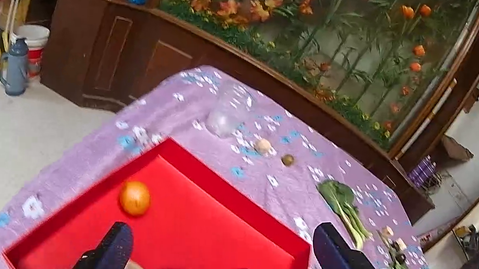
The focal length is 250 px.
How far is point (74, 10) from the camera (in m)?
1.075
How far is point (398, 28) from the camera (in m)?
1.067
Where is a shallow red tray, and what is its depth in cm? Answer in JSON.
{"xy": [160, 149], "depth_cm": 30.2}
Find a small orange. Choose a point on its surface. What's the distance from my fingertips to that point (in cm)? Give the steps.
Where the fingertips would meet: pixel (223, 220), depth ≈ 13.1 cm
Small orange: pixel (134, 197), depth ≈ 22.0 cm
Ahead = object depth - fingertip depth = 22.0 - 13.1 = 8.9 cm
Right of the fingertips ≈ -8.3 cm
Down from the fingertips ≈ 0.5 cm
Distance = √(ahead² + right² + down²) = √(8.9² + (-8.3)² + 0.5²) = 12.2 cm
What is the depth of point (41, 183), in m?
0.202
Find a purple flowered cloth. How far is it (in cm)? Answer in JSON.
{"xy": [62, 178], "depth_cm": 22.1}
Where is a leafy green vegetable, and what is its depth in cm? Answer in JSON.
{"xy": [343, 206], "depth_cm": 47.0}
